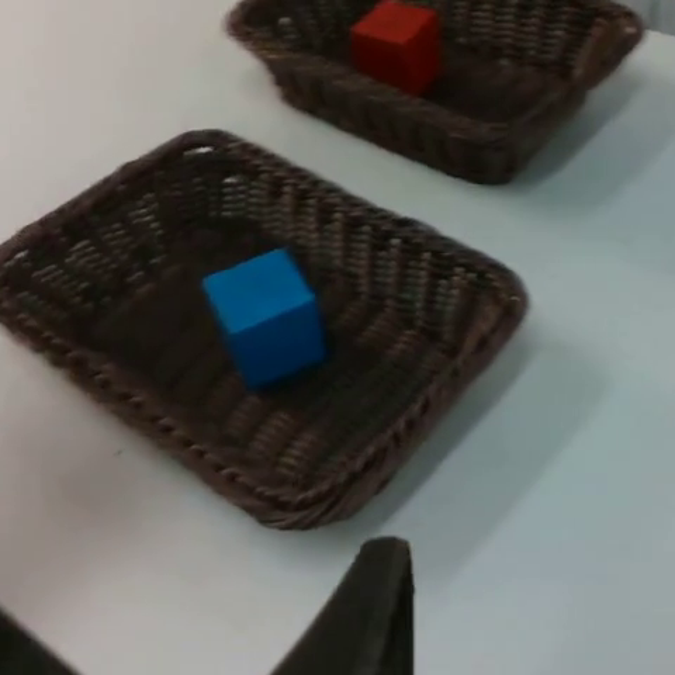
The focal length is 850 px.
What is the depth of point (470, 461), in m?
0.465
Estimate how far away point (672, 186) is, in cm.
61.5
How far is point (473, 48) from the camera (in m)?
0.727
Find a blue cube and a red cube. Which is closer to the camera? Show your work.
Blue cube: pixel (263, 303), depth ≈ 46.8 cm
Red cube: pixel (395, 41), depth ≈ 63.6 cm
Depths: 46.8 < 63.6
Answer: blue cube
